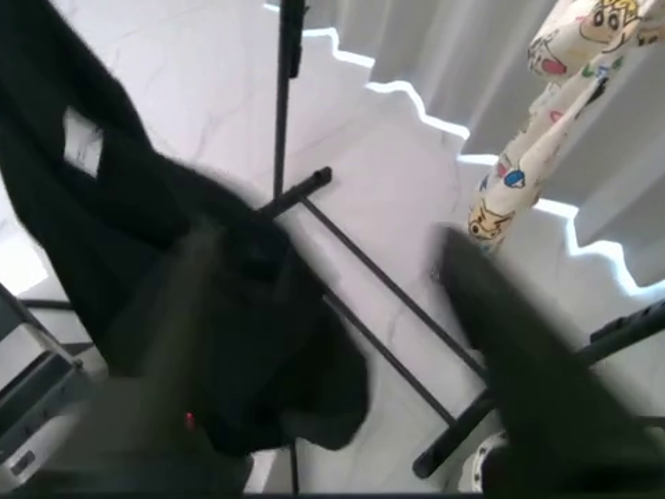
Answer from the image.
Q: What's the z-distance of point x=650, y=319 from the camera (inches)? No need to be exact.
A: I'd say 23 inches.
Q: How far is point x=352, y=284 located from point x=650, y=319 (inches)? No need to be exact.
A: My estimate is 26 inches.
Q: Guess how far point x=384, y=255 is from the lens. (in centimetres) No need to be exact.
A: Approximately 121 centimetres.
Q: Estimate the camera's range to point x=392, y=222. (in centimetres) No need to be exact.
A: Somewhere near 127 centimetres.
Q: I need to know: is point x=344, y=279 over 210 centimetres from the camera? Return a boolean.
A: false
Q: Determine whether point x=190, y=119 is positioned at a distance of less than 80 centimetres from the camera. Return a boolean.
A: false
